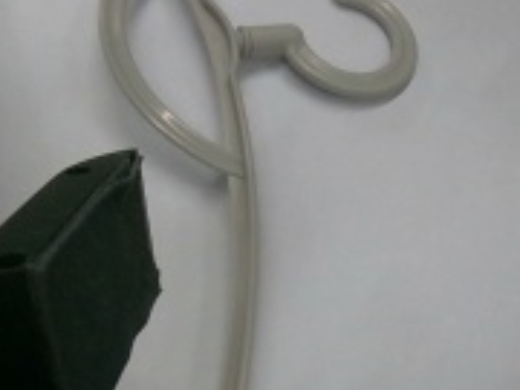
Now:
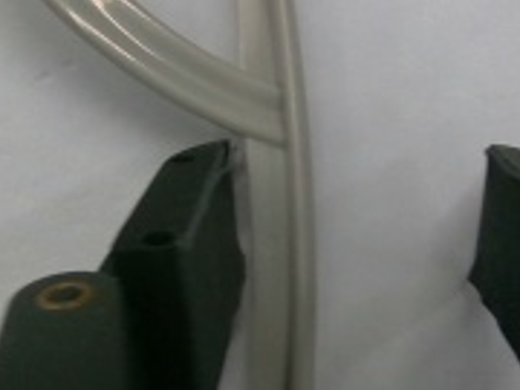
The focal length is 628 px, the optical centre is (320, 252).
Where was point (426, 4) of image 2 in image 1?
[306, 130]
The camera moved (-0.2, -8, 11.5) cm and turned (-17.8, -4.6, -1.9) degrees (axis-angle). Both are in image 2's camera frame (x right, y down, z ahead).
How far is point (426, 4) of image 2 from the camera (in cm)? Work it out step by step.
Same point in image 1: (306, 130)
Lens distortion: small
Without the rotation = (306, 130) rotated by (17.8, 4.6, 1.9) degrees = (366, -93)
Shift in y = -93 − 4 = -97 px
Pixels from centre = -93 − 252 = -345 px
Depth = (focal length × move down − pixels from centre × move ahead) ÷ shift = (628 × (-8) − (-345) × 11.5) ÷ (-97) = (-5024 − (-3967.5)) ÷ (-97) = -1056.5 ÷ (-97) = 10.9 cm
